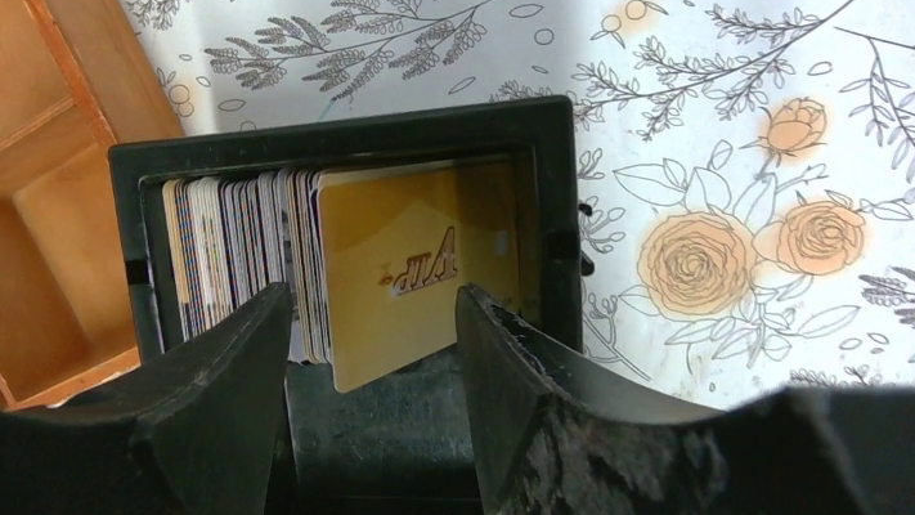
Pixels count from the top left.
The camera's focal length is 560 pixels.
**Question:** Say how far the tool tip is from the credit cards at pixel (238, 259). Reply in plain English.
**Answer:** Measured from the fingertips, the credit cards at pixel (238, 259) is 0.037 meters away.

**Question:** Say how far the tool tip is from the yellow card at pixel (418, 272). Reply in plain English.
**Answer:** Measured from the fingertips, the yellow card at pixel (418, 272) is 0.016 meters away.

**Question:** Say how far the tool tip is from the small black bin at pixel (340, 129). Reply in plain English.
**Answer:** Measured from the fingertips, the small black bin at pixel (340, 129) is 0.044 meters away.

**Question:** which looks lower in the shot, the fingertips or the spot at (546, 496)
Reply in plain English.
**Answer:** The spot at (546, 496) is lower in the shot.

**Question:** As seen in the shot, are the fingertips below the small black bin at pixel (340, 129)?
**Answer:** Yes.

